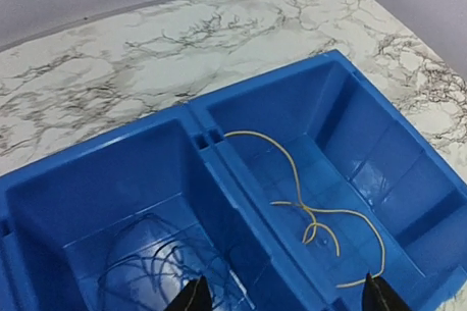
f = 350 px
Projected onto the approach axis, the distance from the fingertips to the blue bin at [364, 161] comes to 21 cm.
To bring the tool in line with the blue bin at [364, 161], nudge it right.
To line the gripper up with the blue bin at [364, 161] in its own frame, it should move 8 cm right and 9 cm down.
